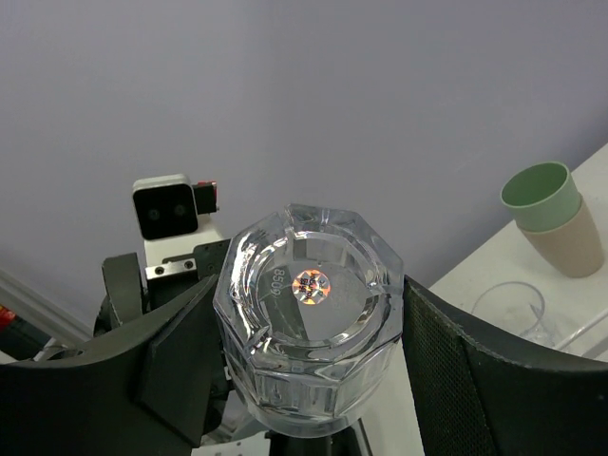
### Which is farther away in this picture, point (427, 86) or point (385, 266)? Tell me briefly.
Farther: point (427, 86)

### Is it point (254, 69) or point (490, 217) that's closer to the camera? Tell me briefly.
Point (254, 69) is nearer.

### How far into the scene is point (558, 153), counting from the camera? Tell me briefly.
About 0.662 m from the camera.

### what is distance between point (396, 74) and point (490, 217)
Tell me briefly.
roughly 0.316 m

